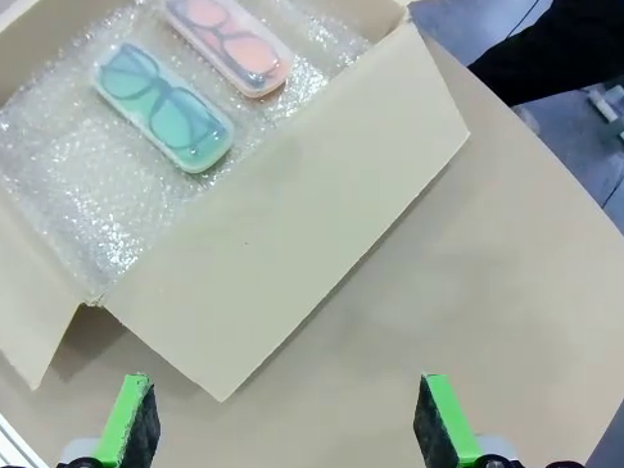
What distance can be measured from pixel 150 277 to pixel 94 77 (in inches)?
9.00

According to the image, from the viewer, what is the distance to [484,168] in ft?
1.533

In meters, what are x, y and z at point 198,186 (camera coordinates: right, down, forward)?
(-0.101, -0.043, 0.407)

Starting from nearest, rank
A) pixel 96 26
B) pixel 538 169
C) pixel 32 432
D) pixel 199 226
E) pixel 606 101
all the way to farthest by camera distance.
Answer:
pixel 199 226 → pixel 32 432 → pixel 96 26 → pixel 538 169 → pixel 606 101

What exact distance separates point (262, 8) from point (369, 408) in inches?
16.32

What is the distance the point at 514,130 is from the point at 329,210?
268mm

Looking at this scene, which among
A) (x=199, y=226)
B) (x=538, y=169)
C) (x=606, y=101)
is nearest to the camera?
(x=199, y=226)

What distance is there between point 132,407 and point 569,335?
46.7 cm

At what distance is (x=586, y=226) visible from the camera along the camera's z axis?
0.477 m

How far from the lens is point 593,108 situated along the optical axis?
5.401ft

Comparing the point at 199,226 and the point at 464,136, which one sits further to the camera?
the point at 464,136

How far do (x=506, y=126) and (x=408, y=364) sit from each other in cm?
28.7

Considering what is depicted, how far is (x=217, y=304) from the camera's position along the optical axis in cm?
33.0

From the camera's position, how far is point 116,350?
37.3 centimetres

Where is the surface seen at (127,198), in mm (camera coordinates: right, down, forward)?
(-165, -34, 395)

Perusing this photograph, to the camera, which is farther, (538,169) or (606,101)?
(606,101)

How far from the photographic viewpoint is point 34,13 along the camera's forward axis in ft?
1.110

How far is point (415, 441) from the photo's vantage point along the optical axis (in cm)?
39.3

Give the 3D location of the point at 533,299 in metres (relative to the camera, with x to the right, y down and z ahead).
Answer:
(0.231, 0.065, 0.443)

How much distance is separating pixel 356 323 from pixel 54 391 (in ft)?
0.928

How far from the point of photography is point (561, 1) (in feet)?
2.575

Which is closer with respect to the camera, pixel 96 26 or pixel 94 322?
pixel 94 322

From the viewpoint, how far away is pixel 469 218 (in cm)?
45.0
